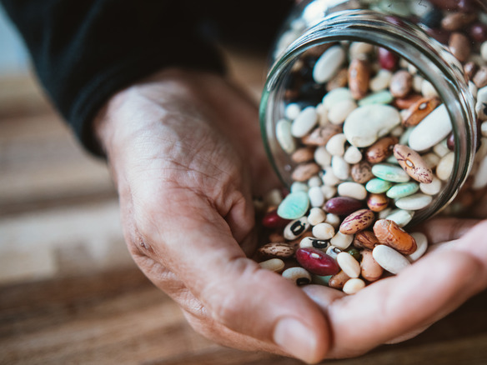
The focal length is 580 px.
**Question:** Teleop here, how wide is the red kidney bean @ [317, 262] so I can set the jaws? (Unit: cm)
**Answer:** Maybe 0.9 centimeters.

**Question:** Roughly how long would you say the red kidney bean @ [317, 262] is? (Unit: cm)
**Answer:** 1.7 centimeters end to end.

